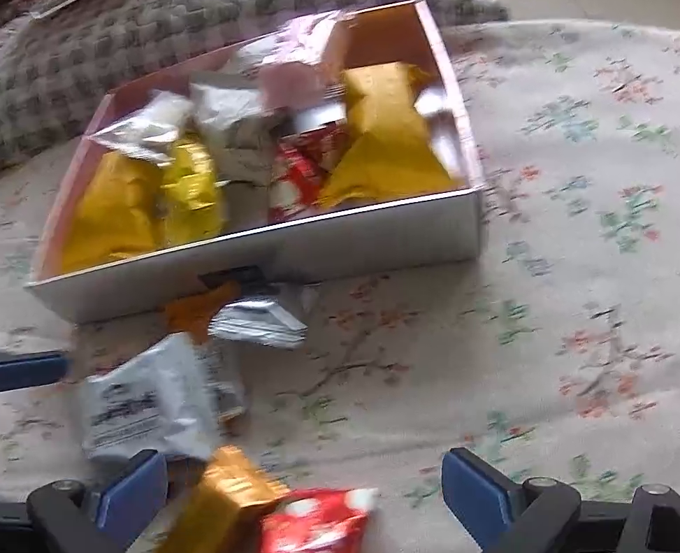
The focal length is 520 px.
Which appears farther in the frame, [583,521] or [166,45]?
[166,45]

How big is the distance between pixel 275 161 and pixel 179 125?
3.09 inches

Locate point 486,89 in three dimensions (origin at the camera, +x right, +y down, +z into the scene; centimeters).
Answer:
(9.9, -12.7, 32.5)

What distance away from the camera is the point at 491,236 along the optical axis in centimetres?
25.8

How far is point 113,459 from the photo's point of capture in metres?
0.218

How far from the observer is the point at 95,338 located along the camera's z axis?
11.43 inches

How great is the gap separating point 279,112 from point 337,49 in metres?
0.054

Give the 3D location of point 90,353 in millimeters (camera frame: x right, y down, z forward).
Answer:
(-149, 44, 285)

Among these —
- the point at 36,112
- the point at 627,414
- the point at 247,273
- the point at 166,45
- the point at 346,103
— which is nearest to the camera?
the point at 627,414

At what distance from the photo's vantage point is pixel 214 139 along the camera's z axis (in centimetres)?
28.3

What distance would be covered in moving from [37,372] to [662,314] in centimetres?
30.1

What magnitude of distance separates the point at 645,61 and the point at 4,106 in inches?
22.32

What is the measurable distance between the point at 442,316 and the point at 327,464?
8.5cm

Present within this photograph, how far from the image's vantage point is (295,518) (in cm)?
17.5

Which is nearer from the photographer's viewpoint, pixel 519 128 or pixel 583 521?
pixel 583 521

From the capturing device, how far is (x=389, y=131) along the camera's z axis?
0.840ft

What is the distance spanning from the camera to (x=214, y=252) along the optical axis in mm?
243

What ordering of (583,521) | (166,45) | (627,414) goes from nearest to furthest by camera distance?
(583,521) → (627,414) → (166,45)

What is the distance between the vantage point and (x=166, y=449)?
215 millimetres

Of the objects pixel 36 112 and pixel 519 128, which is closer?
pixel 519 128

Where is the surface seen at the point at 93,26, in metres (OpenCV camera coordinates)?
(-0.225, -0.243, 0.412)

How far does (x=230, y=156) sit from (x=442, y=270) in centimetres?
13.3

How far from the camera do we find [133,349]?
0.278m
